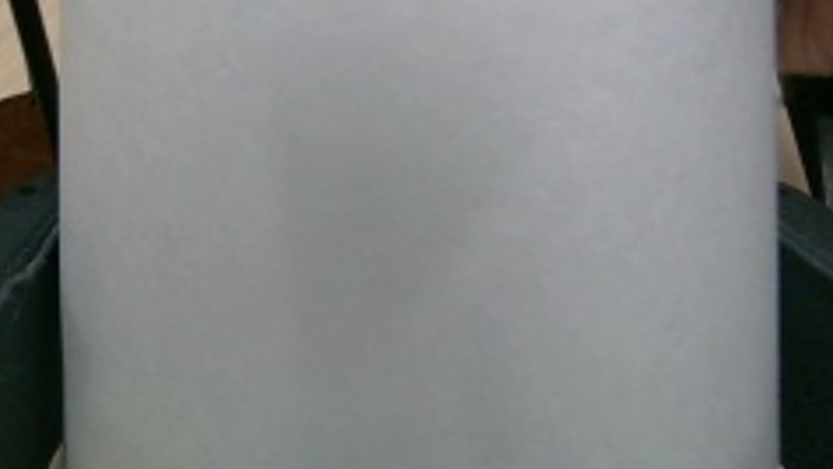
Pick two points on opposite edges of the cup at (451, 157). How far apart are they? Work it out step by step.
Real span ≈ 6.3 cm
Endpoints: (61, 157), (775, 157)
Span in the image = 775 - 61 = 714 px
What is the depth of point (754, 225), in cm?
6.4
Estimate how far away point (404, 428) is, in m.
0.056
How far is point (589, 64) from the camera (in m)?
0.054
